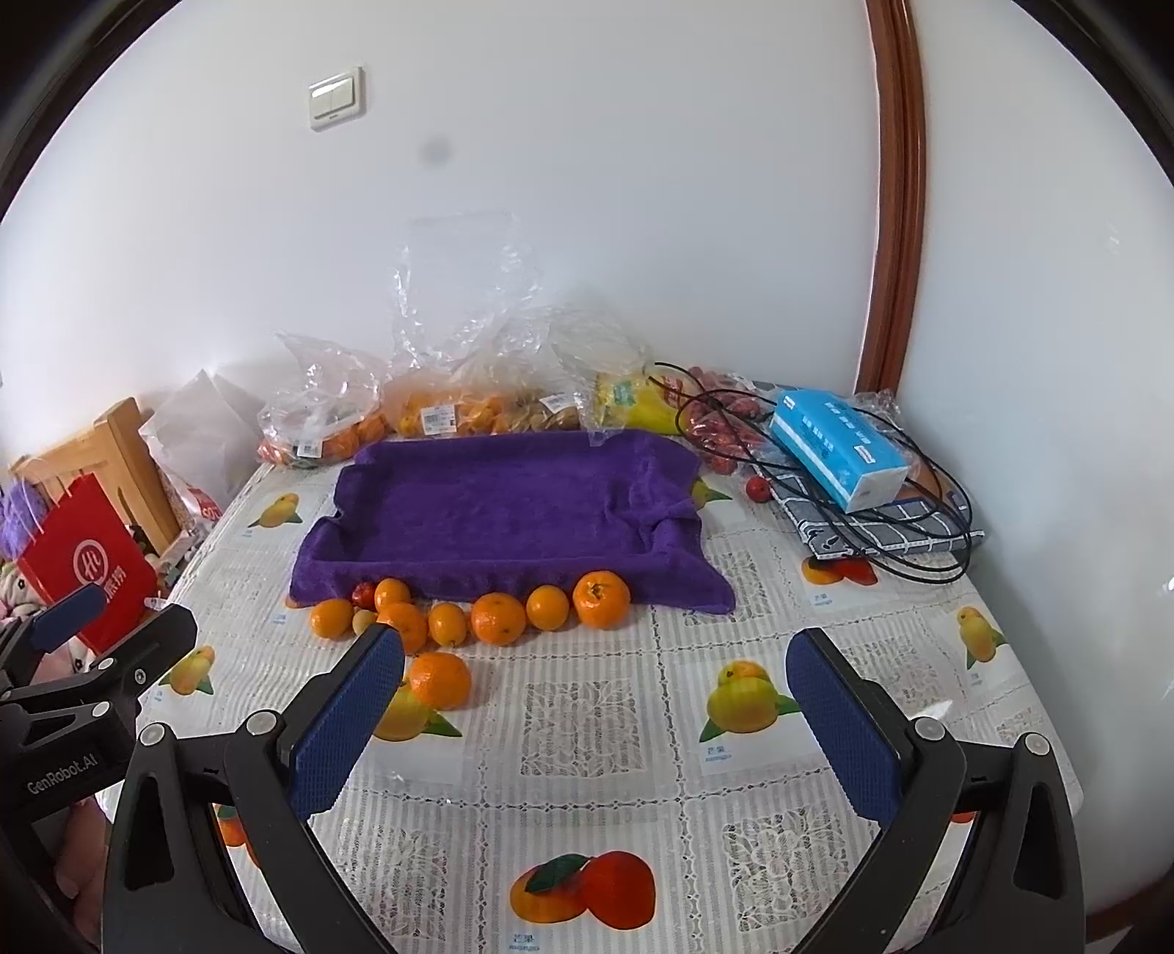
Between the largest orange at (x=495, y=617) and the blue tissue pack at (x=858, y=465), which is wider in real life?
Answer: the blue tissue pack
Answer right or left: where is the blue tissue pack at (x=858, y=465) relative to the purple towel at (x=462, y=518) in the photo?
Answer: right
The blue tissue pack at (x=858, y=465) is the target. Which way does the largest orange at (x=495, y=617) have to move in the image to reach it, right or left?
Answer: right
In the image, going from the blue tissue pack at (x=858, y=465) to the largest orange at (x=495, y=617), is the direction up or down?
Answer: down
